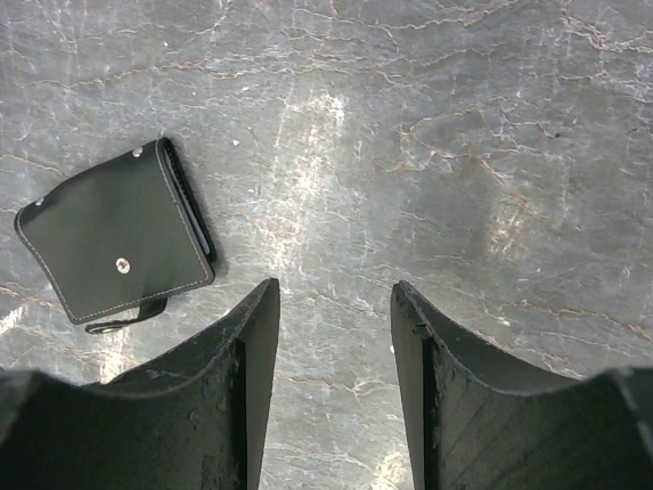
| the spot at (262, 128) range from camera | 9.0 inches. |
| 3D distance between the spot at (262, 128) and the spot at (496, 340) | 6.2 inches. |
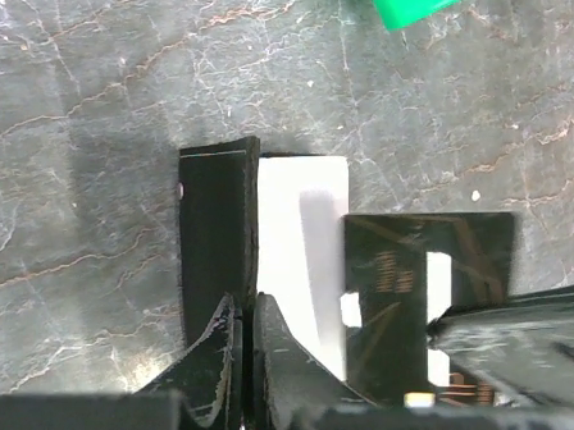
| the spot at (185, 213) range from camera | 7.7 inches. |
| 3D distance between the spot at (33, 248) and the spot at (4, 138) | 1.5 inches. |
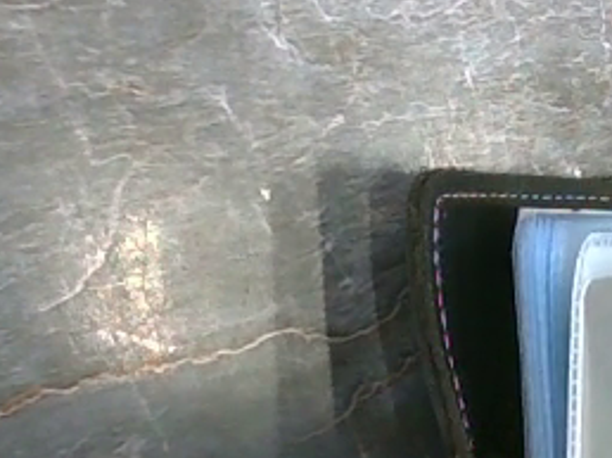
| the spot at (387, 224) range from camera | 5.6 inches. |
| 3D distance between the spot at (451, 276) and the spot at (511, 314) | 0.5 inches. |
